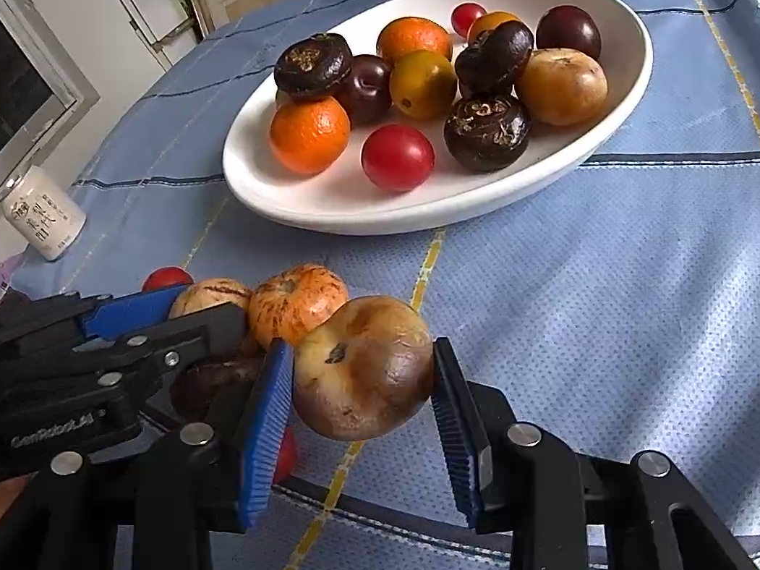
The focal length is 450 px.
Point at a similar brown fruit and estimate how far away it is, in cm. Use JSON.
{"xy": [363, 366], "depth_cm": 11.2}
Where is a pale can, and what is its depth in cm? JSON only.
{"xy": [42, 211], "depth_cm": 34.4}
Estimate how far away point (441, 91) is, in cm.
22.2
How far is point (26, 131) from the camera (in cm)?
110.6
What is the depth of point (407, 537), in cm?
11.7
